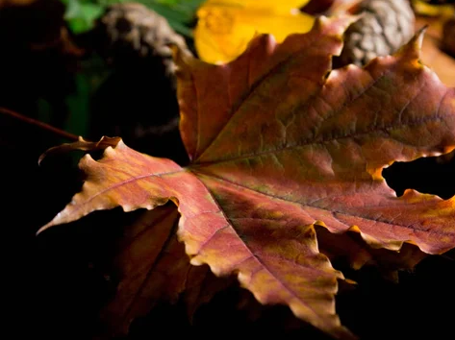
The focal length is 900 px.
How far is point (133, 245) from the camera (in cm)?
24.7
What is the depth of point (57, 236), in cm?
26.5
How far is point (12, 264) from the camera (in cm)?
26.2
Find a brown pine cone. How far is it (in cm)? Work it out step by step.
Pixel: (137, 37)
Opposite edges: (98, 22), (186, 47)
Size in the image = √((186 - 98)² + (47 - 22)²) = 91 px
Real size ≈ 3.2 cm
Depth = focal length · real size / size in the image = 900 · 3.2 / 91 = 31.6 cm
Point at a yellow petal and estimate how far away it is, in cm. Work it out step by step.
Pixel: (276, 23)
Opposite edges: (235, 17), (312, 26)
Size in the image = √((312 - 235)² + (26 - 17)²) = 78 px
Real size ≈ 2.8 cm
Depth = focal length · real size / size in the image = 900 · 2.8 / 78 = 32.3 cm
